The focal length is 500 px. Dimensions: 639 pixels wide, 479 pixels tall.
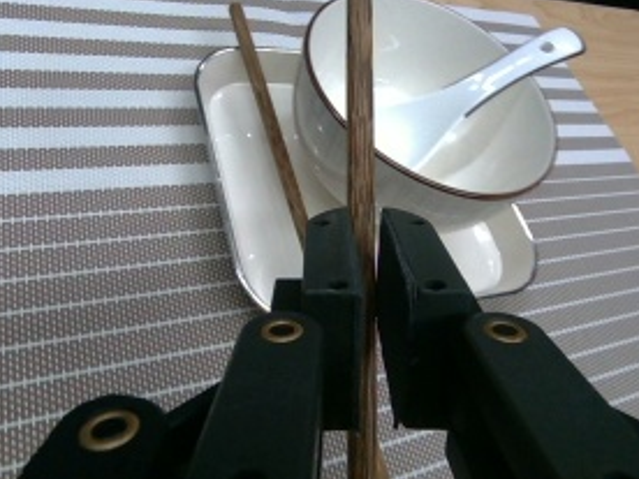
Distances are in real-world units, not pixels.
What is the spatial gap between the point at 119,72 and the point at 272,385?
8.80 inches

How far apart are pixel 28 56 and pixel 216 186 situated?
11.1 centimetres

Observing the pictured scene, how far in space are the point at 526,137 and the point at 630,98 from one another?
0.762 ft

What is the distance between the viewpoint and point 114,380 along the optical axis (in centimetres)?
17.4

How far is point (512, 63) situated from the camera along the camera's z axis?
0.228m

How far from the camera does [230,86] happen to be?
10.05 inches

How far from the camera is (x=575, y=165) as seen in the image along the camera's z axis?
0.322 meters

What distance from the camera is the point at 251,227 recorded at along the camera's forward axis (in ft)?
0.719

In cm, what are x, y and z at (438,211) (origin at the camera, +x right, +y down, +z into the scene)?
(4.4, -1.0, 18.7)

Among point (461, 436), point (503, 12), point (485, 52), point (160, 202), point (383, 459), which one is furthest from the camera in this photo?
point (503, 12)

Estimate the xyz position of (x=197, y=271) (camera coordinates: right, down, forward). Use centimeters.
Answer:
(-4.9, 1.3, 20.3)

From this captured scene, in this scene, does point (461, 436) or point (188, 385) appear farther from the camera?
point (188, 385)

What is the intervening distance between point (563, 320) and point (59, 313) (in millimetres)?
230

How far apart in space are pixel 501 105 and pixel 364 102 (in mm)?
155

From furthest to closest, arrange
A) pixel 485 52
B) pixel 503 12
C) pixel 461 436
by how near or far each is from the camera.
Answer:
pixel 503 12, pixel 485 52, pixel 461 436

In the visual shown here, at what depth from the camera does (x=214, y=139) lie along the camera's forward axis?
0.768 feet

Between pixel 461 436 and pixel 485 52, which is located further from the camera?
pixel 485 52

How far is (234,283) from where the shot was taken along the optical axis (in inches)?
8.11

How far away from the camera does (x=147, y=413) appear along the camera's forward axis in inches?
2.36

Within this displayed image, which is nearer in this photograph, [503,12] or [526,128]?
[526,128]

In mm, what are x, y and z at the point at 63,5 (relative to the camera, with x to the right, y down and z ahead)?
(-129, -118, 250)

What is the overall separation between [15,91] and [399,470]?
22.5 centimetres

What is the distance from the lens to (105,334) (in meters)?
0.180
